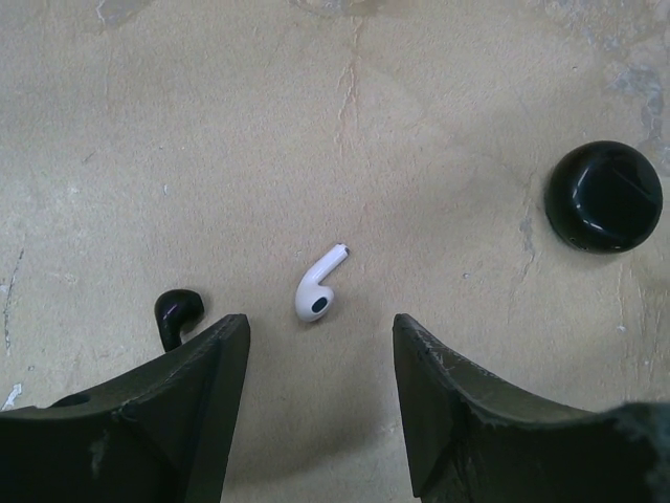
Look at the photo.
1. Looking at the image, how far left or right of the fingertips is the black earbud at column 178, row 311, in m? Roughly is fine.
left 0.05 meters
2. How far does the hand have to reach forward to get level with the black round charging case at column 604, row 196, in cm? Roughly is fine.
5 centimeters
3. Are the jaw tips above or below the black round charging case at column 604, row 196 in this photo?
below
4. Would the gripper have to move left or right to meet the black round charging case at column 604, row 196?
right
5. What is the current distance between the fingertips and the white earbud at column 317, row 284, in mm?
15 millimeters
